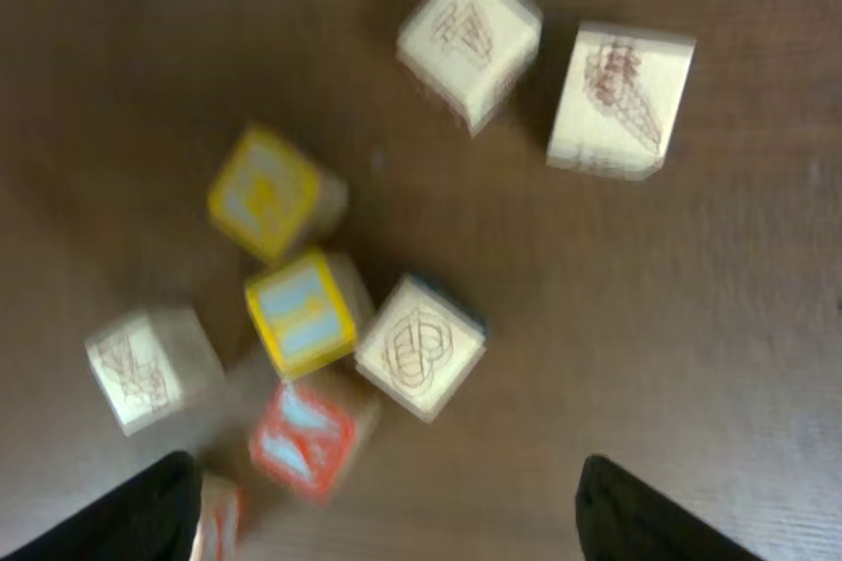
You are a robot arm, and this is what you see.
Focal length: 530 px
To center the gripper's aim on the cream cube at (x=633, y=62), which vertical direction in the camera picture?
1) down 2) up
2
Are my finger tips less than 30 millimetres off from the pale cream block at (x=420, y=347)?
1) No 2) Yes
1
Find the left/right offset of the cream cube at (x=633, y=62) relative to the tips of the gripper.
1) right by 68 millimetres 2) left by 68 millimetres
1
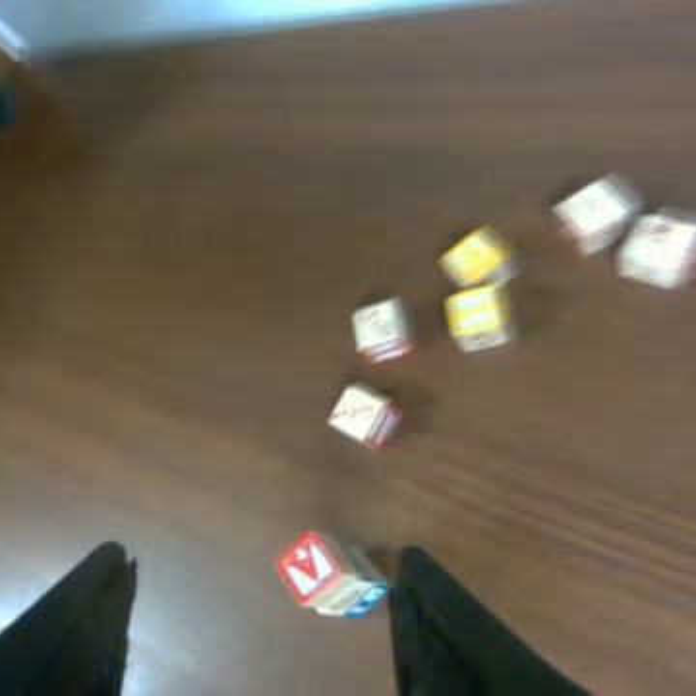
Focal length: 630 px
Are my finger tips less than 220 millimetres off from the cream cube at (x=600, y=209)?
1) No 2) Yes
1
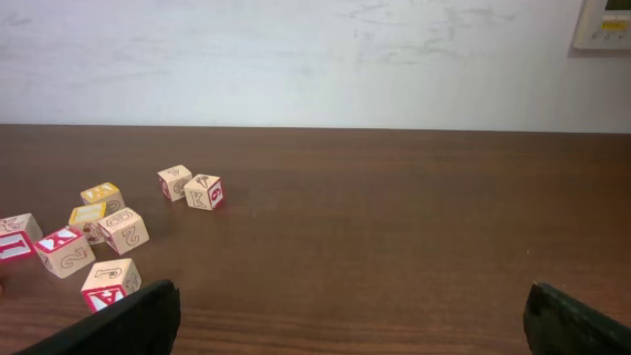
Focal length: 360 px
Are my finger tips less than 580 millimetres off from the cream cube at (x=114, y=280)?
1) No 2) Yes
2
